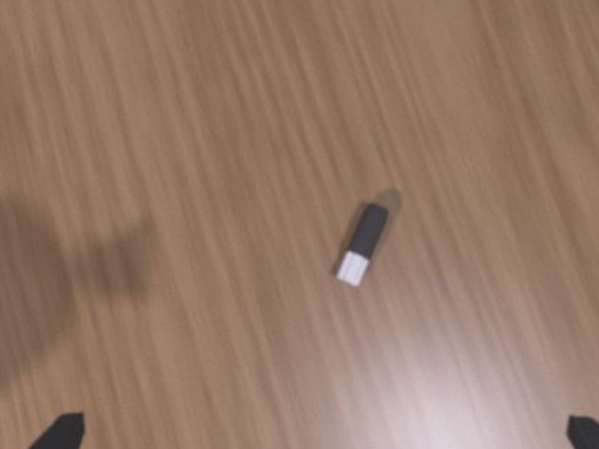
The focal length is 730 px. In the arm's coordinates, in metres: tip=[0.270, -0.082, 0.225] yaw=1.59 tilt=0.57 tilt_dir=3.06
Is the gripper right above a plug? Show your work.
Plug: at (363, 242)
Going straight down, the gripper lands at: (256, 347)
Gap right in the image ≈ 0.057 m
Gap up in the image ≈ 0.056 m
Image right, in the arm's axes = (cos(yaw), sin(yaw)) = (cos(1.59), sin(1.59)) = (-0.019, 1.000)
Image up, in the arm's axes = (-sin(yaw), cos(yaw)) = (-1.000, -0.019)
Move = gap right × image right + gap up × image up = 0.057 × (-0.019, 1.000) + 0.056 × (-1.000, -0.019) = (-0.057, 0.056) m
Target = tip + move = (0.270, -0.082) + (-0.057, 0.056) = (0.213, -0.026) m
Length of the move = √((-0.057)² + 0.056²) = 0.080 m
Lined up (within 0.02 m)? 0.080 ≥ 0.02, so no
